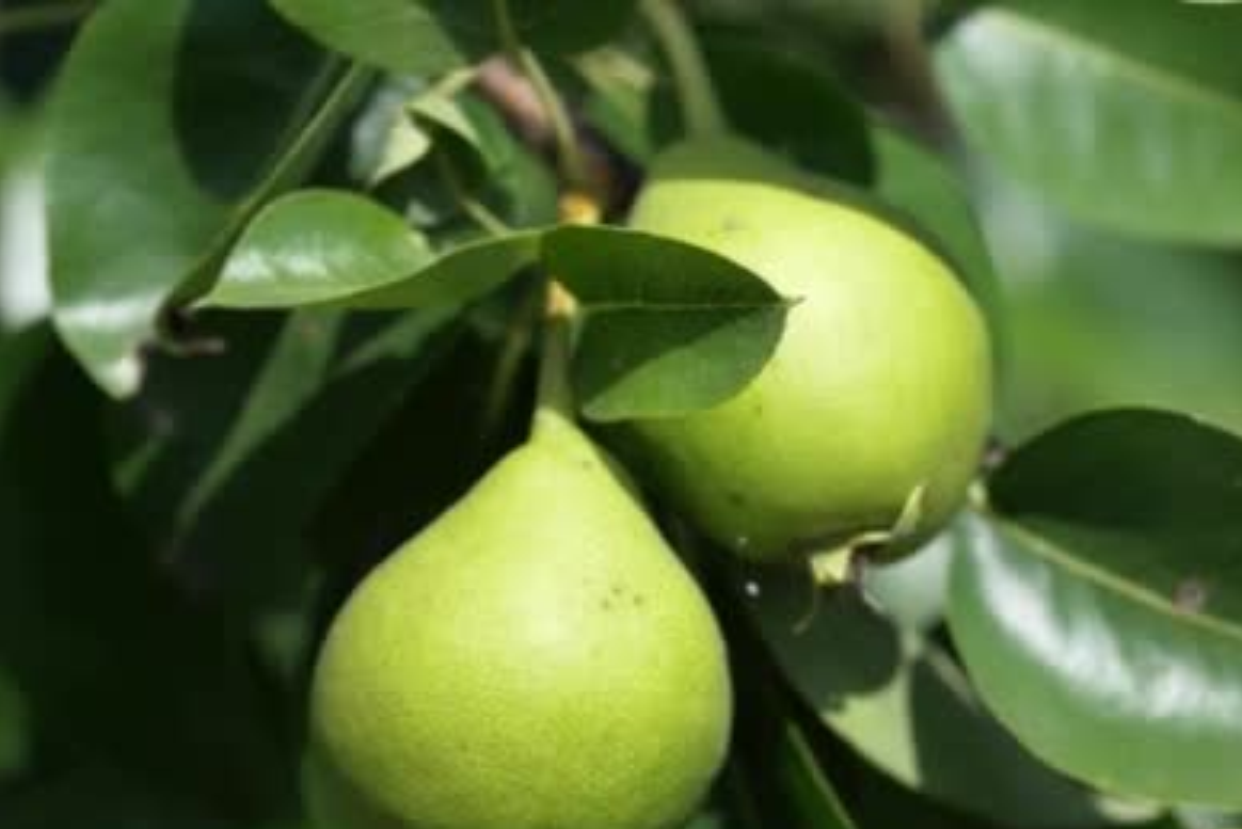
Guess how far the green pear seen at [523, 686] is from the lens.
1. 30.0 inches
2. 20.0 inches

2

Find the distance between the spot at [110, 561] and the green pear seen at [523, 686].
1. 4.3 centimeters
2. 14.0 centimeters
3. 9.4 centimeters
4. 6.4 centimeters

2

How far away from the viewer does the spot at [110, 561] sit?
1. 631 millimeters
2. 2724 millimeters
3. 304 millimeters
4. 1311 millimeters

1

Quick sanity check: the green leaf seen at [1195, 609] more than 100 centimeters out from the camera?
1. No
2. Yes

1

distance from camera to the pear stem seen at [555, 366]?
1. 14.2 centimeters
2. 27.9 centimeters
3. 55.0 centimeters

3

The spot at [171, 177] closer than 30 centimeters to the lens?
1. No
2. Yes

1

